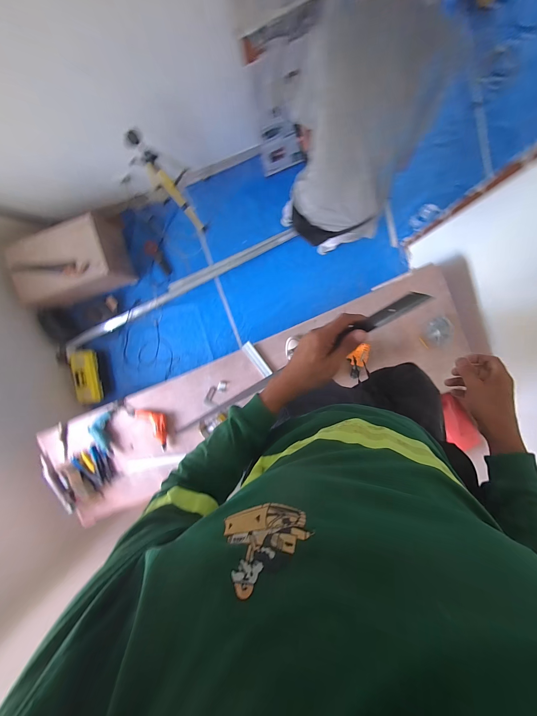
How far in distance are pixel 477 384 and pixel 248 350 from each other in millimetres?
1050

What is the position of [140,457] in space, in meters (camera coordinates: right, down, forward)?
(-0.726, 0.563, 1.518)

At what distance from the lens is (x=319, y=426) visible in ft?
1.214

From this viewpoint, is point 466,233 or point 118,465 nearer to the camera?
point 466,233

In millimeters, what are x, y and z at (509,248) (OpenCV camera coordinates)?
(960, -434, 1062)

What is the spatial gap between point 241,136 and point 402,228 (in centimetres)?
123.1

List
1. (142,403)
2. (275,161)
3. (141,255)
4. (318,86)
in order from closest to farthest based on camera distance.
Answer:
(318,86) < (142,403) < (275,161) < (141,255)

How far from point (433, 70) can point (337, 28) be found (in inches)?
10.72

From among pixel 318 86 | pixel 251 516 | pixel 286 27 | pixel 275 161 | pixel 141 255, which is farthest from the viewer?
pixel 141 255

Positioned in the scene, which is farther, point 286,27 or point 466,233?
point 466,233

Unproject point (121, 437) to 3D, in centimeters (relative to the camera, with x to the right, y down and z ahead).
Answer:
(-82.6, 44.8, 150.6)

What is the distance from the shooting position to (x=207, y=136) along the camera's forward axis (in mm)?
1684

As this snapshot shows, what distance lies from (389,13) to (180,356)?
6.396 ft

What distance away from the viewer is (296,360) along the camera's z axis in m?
0.417

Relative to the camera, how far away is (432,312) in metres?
1.279

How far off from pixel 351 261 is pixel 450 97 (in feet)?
3.565

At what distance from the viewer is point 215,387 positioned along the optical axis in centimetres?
145.0

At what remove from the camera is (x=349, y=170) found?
34.42 inches

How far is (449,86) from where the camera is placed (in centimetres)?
161.5

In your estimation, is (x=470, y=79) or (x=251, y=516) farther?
(x=470, y=79)

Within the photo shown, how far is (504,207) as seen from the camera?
102.9 cm

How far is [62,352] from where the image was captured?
1991mm

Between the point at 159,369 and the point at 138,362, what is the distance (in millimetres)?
185
